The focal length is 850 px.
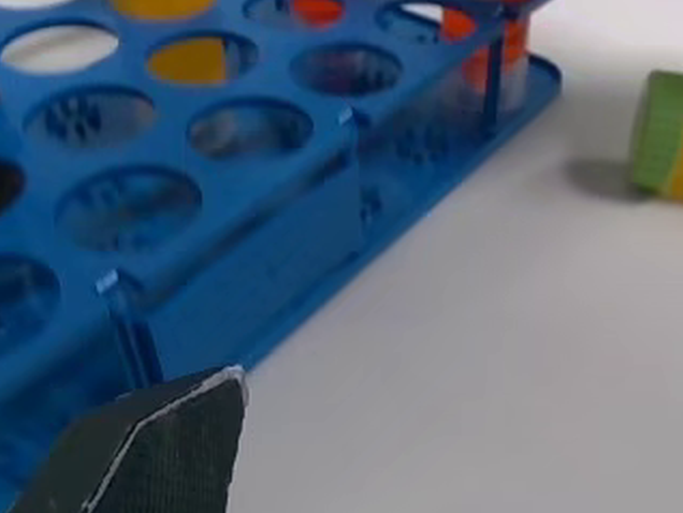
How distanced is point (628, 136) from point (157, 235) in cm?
16.3

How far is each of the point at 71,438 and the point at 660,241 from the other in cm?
19.4

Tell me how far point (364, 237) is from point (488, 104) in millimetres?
67

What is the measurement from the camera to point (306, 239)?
0.677 ft

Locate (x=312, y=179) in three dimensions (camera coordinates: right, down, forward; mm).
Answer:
(-6, -17, 199)

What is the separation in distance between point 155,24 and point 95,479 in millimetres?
193

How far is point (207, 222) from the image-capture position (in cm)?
17.8

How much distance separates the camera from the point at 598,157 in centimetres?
26.6

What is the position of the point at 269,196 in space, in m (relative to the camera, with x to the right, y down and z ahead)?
(-0.015, -0.013, 0.186)

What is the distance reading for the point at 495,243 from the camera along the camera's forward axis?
236 mm

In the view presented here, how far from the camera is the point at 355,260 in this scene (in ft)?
0.742

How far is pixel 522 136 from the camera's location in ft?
0.909

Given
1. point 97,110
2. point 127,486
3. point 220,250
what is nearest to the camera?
point 127,486

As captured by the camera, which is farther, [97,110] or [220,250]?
[97,110]

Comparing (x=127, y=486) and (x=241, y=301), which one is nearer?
(x=127, y=486)

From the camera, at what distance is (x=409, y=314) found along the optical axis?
21.7cm

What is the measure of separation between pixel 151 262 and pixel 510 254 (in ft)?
0.344

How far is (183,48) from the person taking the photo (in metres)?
0.238

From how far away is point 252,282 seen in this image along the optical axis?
19.6cm

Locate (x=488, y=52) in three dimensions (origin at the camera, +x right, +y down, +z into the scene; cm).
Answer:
(4.4, -6.0, 25.2)

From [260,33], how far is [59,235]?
89 millimetres

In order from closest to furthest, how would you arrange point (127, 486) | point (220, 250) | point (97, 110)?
point (127, 486) < point (220, 250) < point (97, 110)
